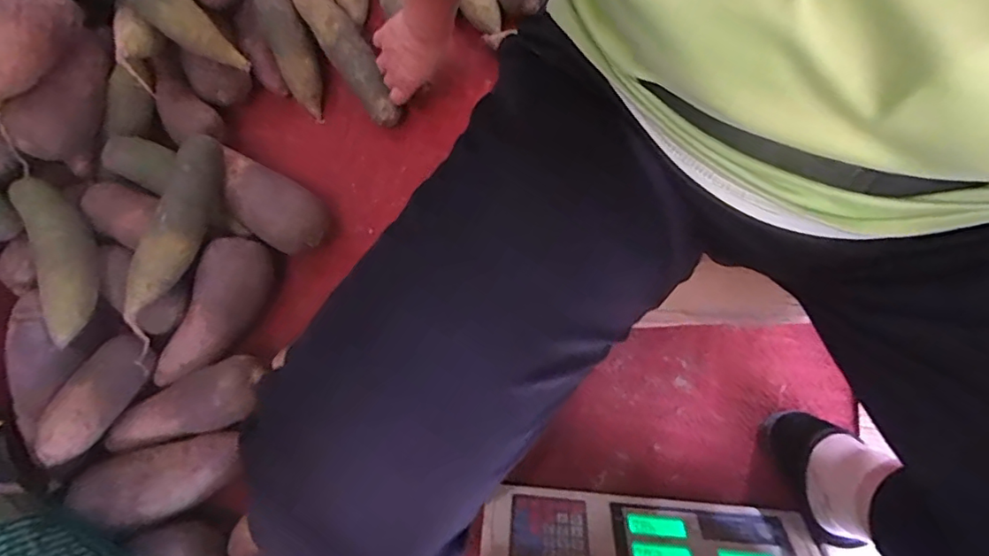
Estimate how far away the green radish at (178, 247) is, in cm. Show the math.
Edge pixels: (214, 139), (133, 331)
True span ≈ 22.8 cm
Apparent span = √((214 - 133)² + (331 - 139)²) = 208 px
Focal length ≈ 530 px
Distance from the camera = focal length · true span / apparent span = 530 · 22.8 / 208 = 58.1 cm
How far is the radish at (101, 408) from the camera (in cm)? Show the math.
Edge pixels: (143, 341), (38, 462)
True span ≈ 16.5 cm
Apparent span = √((143 - 38)² + (462 - 341)²) = 160 px
Distance from the camera = focal length · true span / apparent span = 530 · 16.5 / 160 = 54.7 cm
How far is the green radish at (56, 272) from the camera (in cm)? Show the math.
Edge pixels: (22, 177), (69, 344)
True span ≈ 18.8 cm
Apparent span = √((69 - 22)² + (344 - 177)²) = 173 px
Distance from the camera = focal length · true span / apparent span = 530 · 18.8 / 173 = 57.6 cm
